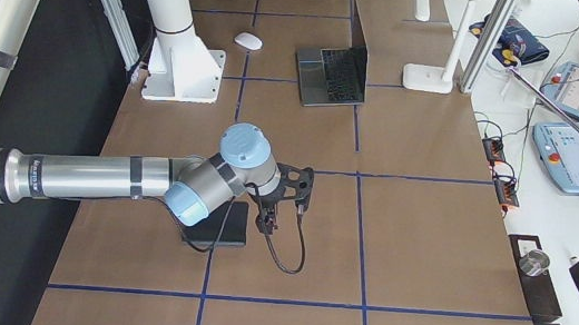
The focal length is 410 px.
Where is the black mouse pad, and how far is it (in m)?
(234, 229), 1.127 m
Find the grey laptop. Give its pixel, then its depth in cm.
(339, 75), 149.5 cm
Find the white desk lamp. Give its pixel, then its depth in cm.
(415, 78), 145.4 cm
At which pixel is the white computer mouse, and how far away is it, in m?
(251, 41), 1.567 m
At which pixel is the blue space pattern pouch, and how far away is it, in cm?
(516, 45), 171.9 cm
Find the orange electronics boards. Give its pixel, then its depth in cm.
(506, 187), 128.9 cm
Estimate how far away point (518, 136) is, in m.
1.47
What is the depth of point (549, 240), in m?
1.23
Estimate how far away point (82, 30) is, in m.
1.28
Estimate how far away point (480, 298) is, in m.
1.02
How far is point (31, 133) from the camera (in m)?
1.06
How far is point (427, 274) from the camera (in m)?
1.06
